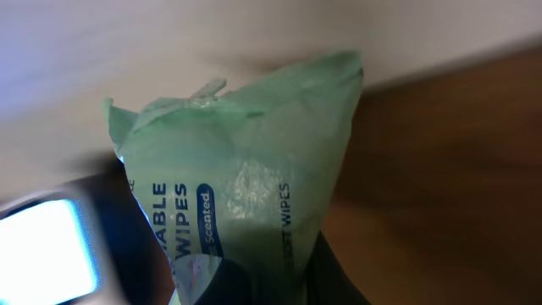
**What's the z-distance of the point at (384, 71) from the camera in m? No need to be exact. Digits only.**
0.24

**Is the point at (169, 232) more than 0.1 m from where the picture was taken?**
nope

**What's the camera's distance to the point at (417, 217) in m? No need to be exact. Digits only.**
0.22

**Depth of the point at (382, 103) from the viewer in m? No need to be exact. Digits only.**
0.26

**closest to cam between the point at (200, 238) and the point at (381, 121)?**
point at (200, 238)

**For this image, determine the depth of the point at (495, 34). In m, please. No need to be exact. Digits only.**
0.22

